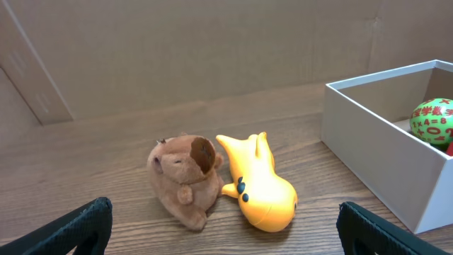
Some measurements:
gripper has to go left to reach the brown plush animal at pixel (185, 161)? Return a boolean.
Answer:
True
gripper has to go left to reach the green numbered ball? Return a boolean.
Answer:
False
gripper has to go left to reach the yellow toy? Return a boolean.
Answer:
False
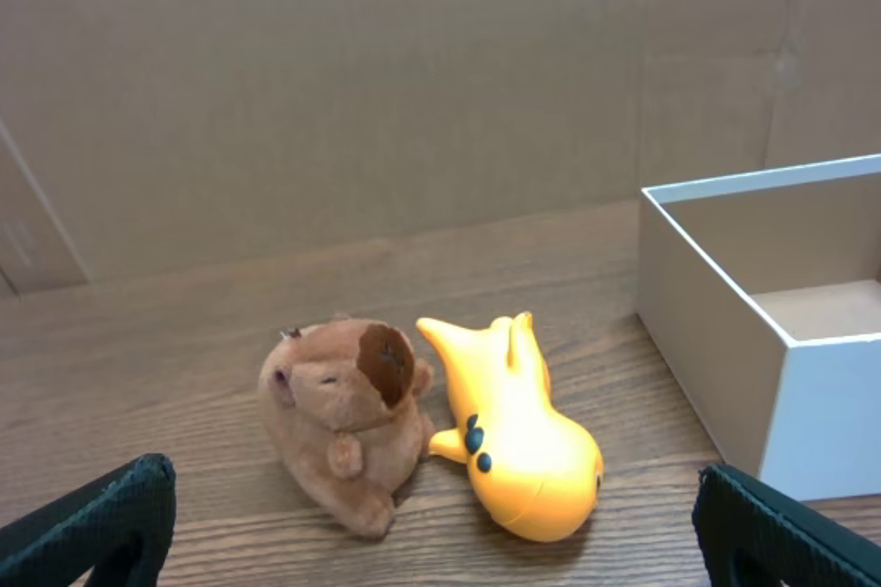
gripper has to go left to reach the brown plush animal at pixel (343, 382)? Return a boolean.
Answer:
True
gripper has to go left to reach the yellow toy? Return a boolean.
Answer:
False
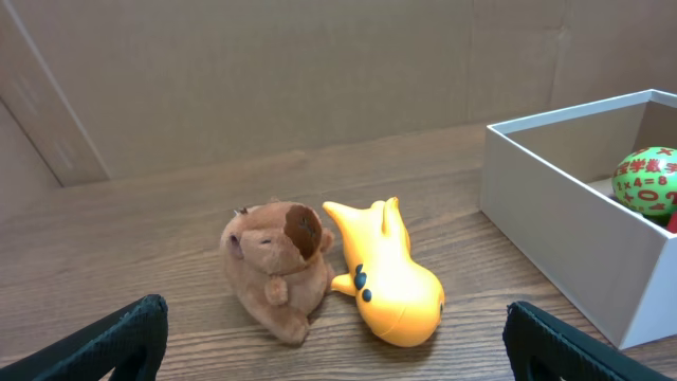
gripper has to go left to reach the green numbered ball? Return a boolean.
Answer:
False
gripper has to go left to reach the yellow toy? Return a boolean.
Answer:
False
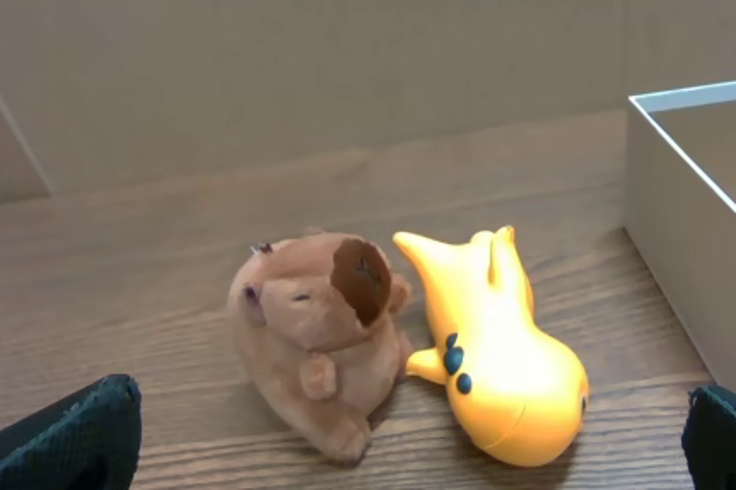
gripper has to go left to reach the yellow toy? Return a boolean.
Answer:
False
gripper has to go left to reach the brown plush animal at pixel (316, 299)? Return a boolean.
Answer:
True
